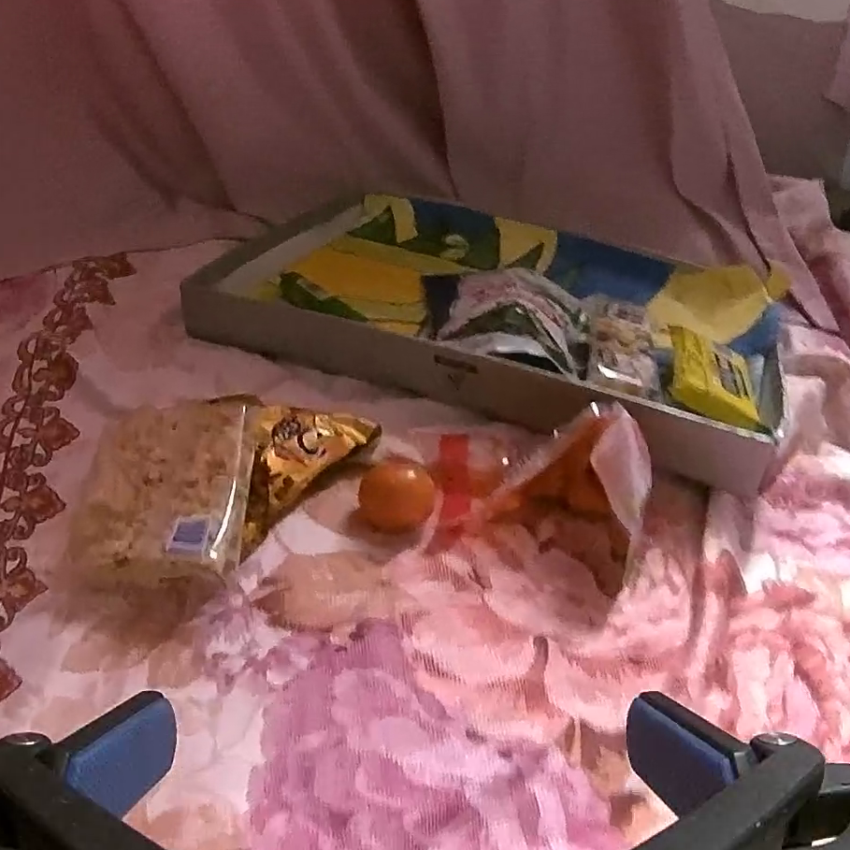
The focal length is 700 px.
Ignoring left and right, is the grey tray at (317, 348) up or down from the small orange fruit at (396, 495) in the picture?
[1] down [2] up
2
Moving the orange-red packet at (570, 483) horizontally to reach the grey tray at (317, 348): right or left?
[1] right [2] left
2
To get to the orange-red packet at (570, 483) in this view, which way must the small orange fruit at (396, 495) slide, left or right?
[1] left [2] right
2
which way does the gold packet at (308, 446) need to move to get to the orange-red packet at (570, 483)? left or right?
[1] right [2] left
1
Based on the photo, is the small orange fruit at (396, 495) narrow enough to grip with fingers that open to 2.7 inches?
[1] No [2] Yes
2
